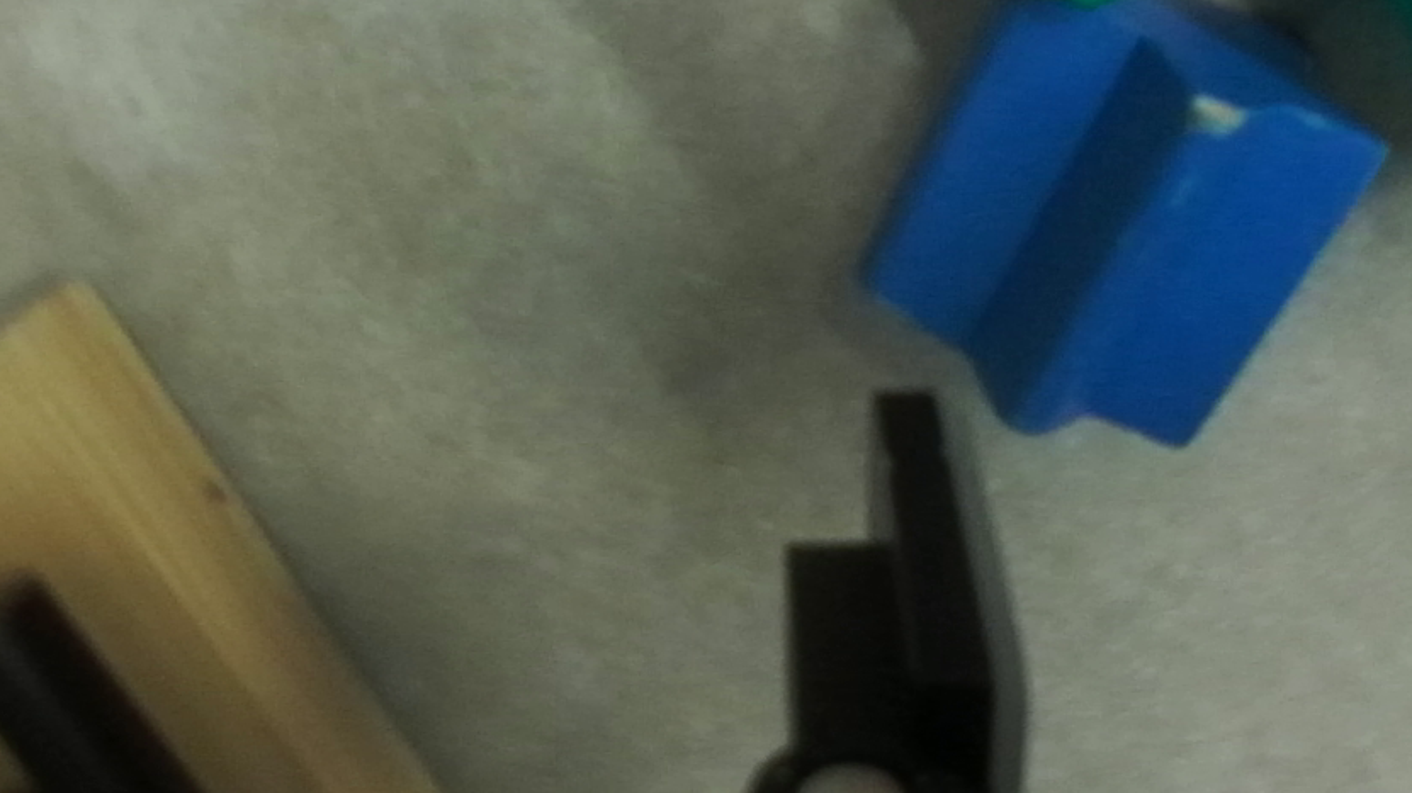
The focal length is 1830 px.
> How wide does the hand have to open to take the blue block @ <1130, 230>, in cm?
4.0 cm
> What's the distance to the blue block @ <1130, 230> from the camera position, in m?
0.179 m
